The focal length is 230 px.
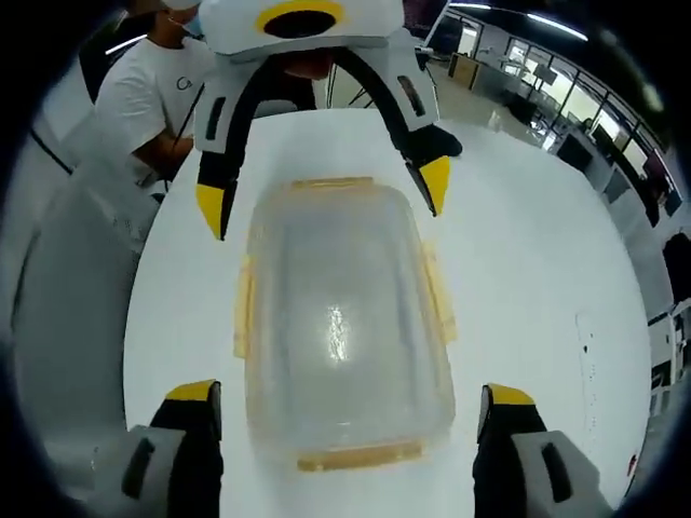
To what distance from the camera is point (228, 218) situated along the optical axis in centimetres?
14.6

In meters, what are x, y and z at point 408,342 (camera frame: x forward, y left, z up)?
(0.181, -0.052, -0.058)

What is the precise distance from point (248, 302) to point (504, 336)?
0.252 meters

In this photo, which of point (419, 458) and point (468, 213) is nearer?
point (419, 458)

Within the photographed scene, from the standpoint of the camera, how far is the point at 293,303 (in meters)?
0.193

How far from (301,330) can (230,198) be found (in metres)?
0.118

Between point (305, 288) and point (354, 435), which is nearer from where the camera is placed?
point (354, 435)

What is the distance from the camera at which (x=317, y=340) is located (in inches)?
7.08

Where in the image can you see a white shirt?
[130, 103]

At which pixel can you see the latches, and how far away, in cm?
[438,302], 19.9 cm

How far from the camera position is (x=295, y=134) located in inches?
12.42

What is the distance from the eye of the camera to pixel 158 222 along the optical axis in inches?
9.25

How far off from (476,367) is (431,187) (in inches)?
6.35

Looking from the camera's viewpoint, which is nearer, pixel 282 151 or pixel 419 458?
pixel 419 458

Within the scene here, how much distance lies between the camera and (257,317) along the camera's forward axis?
0.186 metres

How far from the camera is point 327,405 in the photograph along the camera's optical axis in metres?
0.157

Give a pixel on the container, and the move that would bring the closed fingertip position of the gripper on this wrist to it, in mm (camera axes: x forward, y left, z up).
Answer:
(340,324), offset (58, 16, 14)

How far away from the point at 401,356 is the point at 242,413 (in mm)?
144

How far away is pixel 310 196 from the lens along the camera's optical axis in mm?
246

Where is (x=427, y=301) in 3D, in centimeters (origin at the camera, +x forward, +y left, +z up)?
(19.8, -7.3, -2.5)
